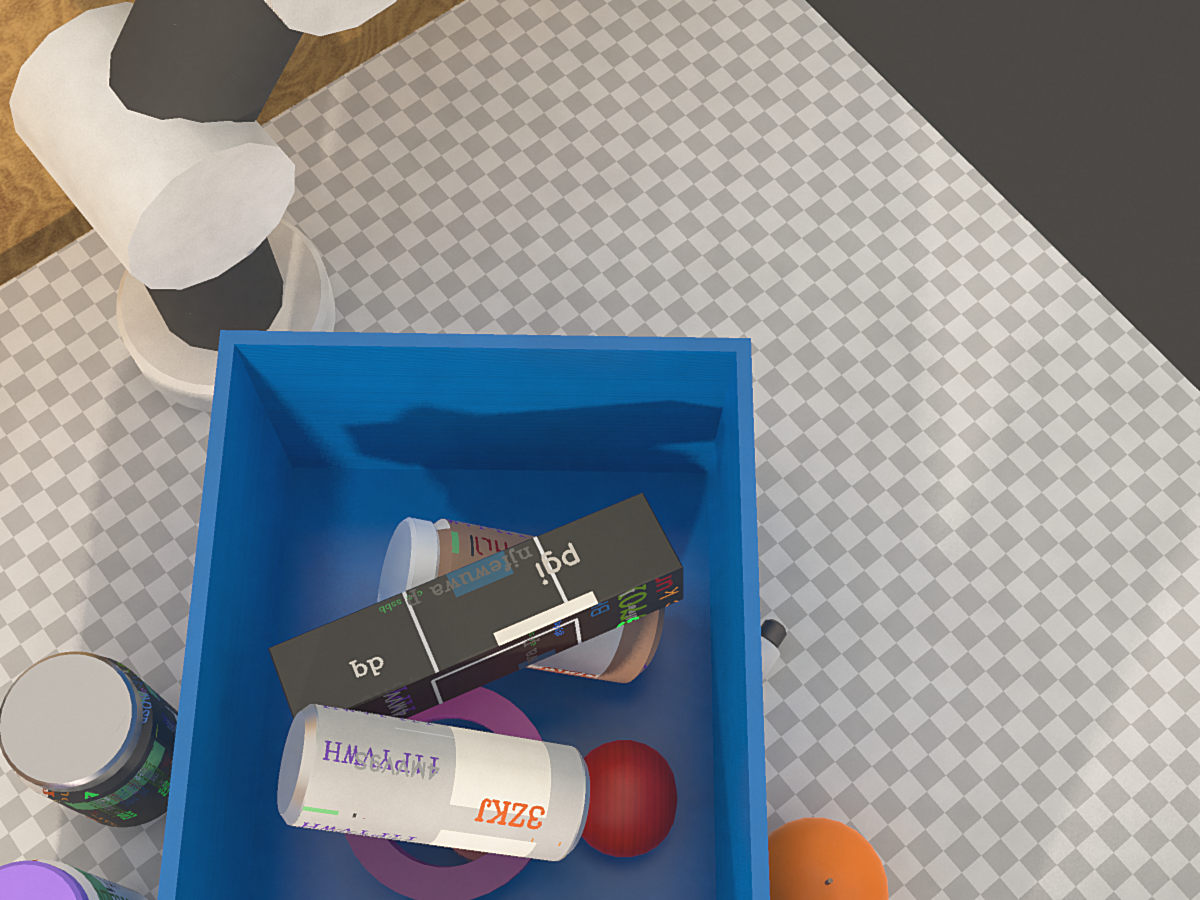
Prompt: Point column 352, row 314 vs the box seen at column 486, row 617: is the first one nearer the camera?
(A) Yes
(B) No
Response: B

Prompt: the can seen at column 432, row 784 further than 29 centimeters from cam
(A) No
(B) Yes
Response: B

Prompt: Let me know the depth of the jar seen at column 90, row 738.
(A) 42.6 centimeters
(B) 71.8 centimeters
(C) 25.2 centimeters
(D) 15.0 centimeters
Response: B

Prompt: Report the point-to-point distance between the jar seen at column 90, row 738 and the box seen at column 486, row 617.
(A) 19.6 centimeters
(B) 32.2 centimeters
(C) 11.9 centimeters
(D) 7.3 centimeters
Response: A

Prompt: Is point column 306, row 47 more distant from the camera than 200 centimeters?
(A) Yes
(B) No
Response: B

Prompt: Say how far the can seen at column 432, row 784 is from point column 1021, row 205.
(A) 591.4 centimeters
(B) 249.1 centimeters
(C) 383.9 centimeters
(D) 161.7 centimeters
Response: D

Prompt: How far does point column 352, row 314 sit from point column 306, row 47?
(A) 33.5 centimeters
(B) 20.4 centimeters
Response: B

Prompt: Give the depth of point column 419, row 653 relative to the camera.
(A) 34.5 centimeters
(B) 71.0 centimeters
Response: B

